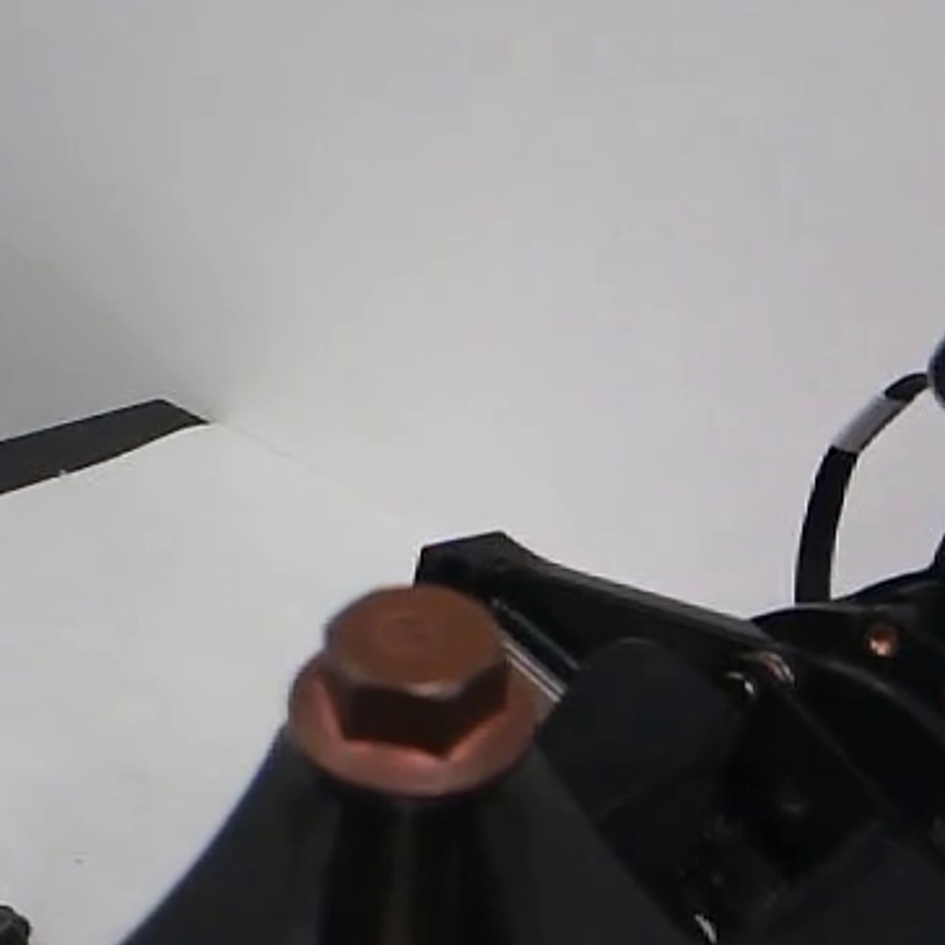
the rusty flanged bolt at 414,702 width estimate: 0.8 inches.
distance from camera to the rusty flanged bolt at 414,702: 3.8 inches.
